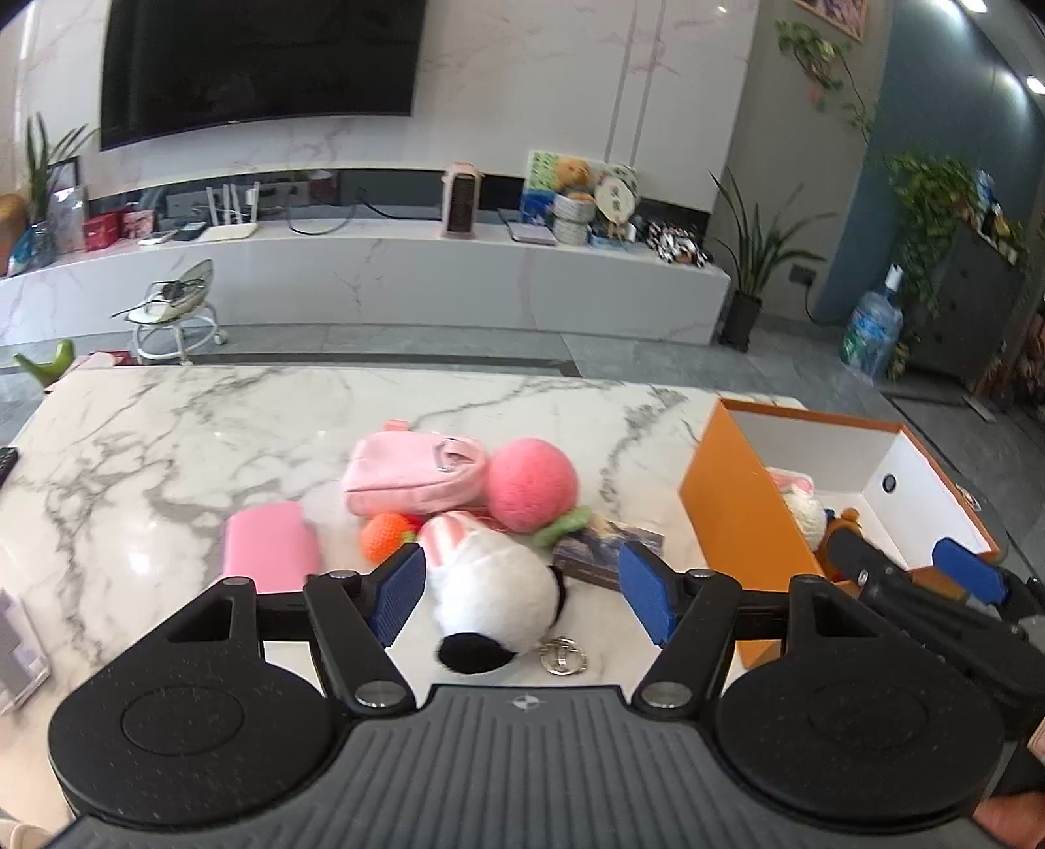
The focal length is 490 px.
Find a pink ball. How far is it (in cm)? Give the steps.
Location: (533, 484)
Endpoints: (486, 503), (572, 463)
Size in pixels = sqrt((572 - 486)^2 + (503 - 463)^2) = 95 px
Physical size: about 7.7 cm
Distance = focal length * physical size / size in pixels = 490 * 7.7 / 95 = 39.7 cm
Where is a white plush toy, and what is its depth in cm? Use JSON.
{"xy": [487, 592], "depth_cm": 29.2}
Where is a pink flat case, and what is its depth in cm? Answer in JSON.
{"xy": [272, 549], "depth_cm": 33.6}
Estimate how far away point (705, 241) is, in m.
1.841
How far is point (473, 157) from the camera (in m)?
1.507
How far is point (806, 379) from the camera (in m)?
1.800
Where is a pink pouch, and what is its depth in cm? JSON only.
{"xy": [409, 477], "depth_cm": 38.7}
